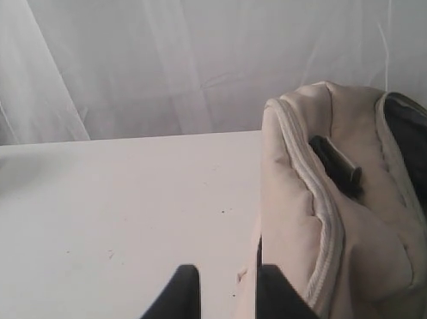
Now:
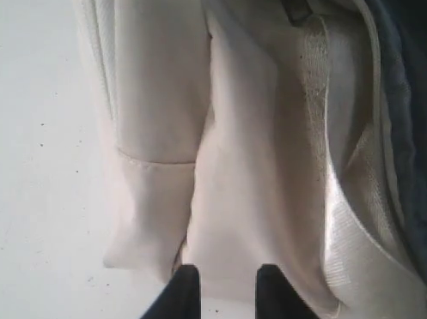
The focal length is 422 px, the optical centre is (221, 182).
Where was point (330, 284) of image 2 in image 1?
out of view
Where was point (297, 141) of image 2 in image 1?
out of view
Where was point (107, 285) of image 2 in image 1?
out of view
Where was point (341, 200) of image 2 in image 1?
out of view
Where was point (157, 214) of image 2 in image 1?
out of view
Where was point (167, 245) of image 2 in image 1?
out of view
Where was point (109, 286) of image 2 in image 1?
out of view
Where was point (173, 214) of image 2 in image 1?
out of view
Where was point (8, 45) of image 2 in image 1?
[157, 228]
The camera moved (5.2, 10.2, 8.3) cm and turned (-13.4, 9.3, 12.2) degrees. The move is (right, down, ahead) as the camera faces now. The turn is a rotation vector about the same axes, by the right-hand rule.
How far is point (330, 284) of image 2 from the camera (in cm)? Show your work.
Match in image 1: out of view, so can't triangulate
Depth ≈ 15.0 cm
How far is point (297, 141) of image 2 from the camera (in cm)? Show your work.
Match in image 1: out of view, so can't triangulate
Depth ≈ 17.2 cm
